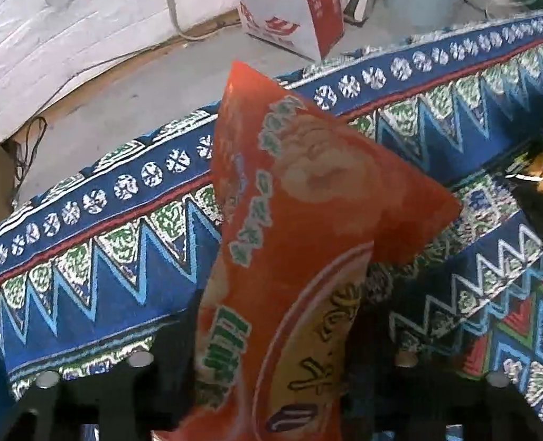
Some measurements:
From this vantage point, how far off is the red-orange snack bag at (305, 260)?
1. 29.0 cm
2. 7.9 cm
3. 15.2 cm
2. 7.9 cm
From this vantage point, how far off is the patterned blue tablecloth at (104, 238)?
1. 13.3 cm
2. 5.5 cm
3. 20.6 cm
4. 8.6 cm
1. 13.3 cm
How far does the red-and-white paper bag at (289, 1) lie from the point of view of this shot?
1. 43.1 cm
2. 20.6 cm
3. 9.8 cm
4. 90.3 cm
1. 43.1 cm
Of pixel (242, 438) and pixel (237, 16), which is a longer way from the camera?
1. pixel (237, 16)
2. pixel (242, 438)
1. pixel (237, 16)
